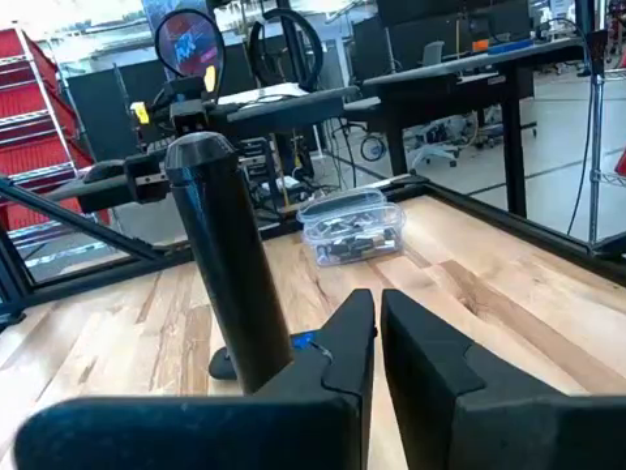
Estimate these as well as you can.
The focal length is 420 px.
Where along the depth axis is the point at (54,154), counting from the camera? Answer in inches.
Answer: 125.7
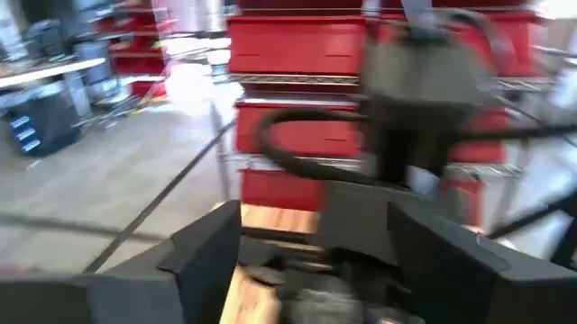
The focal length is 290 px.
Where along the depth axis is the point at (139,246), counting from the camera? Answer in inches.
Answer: 66.1
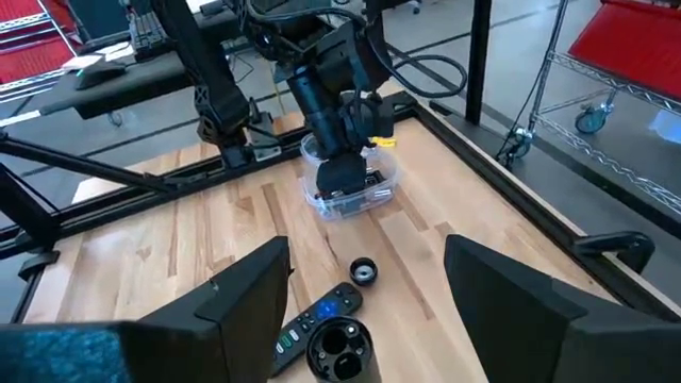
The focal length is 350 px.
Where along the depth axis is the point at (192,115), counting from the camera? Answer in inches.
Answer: 110.9
